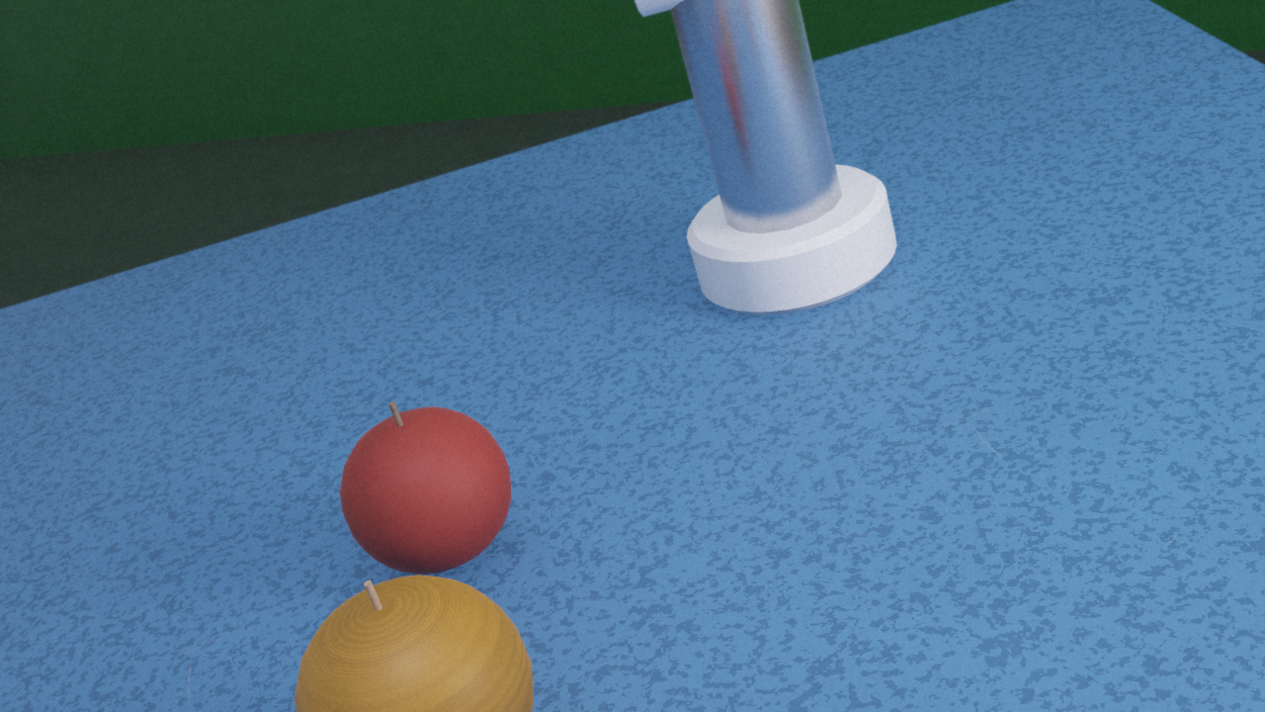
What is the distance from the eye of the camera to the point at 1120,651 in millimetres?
467

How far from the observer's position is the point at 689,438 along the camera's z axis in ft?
2.112

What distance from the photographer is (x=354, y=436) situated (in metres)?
0.728

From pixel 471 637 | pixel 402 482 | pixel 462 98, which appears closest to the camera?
pixel 471 637

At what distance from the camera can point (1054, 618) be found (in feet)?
1.601

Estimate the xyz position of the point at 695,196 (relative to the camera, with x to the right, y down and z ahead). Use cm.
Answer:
(3.6, -9.2, 87.2)

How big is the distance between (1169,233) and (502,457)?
32.1cm

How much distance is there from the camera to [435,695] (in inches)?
17.76

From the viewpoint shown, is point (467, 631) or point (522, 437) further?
point (522, 437)

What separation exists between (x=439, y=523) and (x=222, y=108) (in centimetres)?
316.6

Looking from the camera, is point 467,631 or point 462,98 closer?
point 467,631

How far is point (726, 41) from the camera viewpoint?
0.672 metres

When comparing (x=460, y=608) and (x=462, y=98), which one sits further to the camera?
(x=462, y=98)

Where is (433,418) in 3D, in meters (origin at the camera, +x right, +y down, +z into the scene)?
(-0.078, 0.024, 0.590)

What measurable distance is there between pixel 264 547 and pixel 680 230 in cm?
29.7

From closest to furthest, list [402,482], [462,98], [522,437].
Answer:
[402,482] < [522,437] < [462,98]

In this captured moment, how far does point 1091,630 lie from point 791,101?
0.301m

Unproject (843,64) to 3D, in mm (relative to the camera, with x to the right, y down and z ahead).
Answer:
(139, -192, 997)

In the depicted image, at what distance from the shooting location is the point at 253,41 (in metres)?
3.384

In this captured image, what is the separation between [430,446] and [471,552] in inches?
1.80

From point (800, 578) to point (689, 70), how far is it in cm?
26.5

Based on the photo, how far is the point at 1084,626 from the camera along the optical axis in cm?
48.1

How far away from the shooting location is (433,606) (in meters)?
0.468
